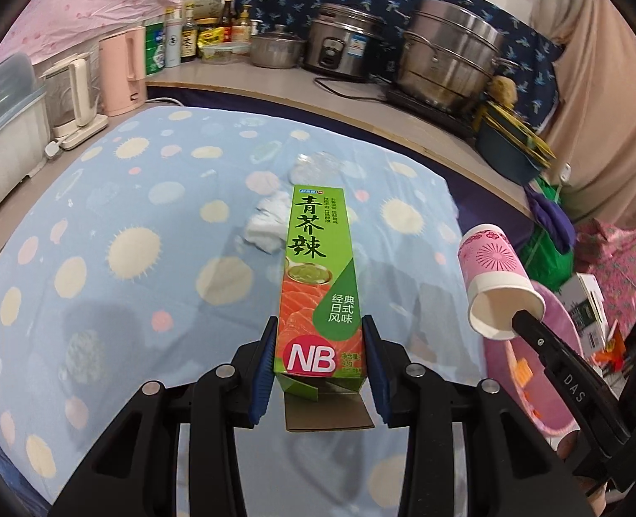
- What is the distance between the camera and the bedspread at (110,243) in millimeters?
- 214 mm, roughly.
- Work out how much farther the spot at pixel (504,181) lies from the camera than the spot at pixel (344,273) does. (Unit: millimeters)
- Roughly 367 mm farther from the camera.
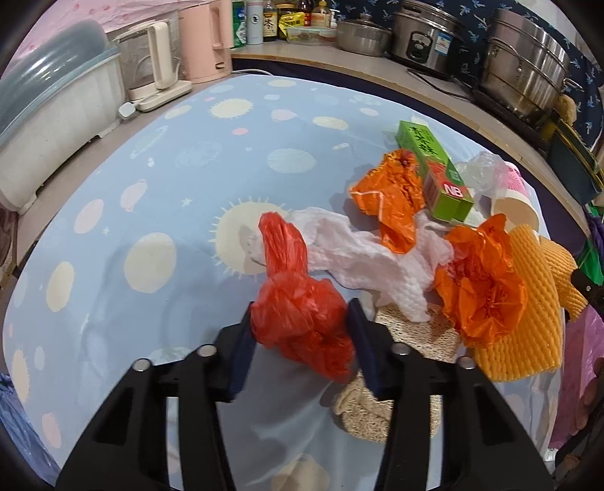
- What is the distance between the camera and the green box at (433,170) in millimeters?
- 177 mm, roughly.
